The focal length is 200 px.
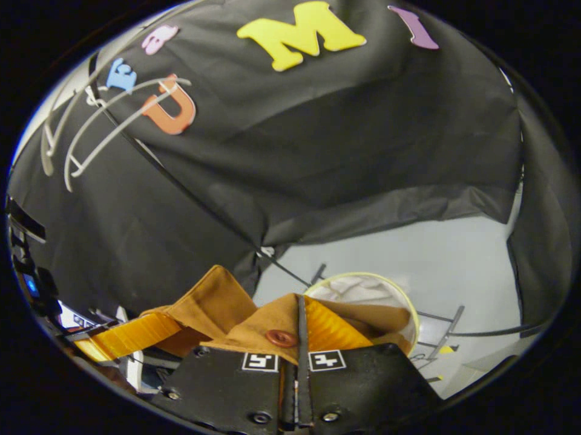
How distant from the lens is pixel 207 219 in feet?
3.266

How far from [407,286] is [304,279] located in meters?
0.670

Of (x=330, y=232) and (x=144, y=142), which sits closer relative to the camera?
(x=144, y=142)

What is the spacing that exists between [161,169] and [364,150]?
878mm

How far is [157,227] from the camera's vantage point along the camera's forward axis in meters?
0.874

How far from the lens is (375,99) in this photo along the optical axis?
0.482 m

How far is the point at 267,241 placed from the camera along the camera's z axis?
128.9 cm

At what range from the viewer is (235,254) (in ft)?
4.164

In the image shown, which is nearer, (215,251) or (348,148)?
(348,148)

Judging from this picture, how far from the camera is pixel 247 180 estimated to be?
86.3cm

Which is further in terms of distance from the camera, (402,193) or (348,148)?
(402,193)

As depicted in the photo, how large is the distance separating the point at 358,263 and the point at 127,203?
1310mm

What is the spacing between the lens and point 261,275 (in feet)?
4.781

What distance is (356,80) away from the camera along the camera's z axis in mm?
430

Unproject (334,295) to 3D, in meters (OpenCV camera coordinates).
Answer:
(0.140, 0.278, 0.556)

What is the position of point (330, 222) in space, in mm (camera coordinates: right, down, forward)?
(238, 35, 1147)

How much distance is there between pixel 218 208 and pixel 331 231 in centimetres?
68.5
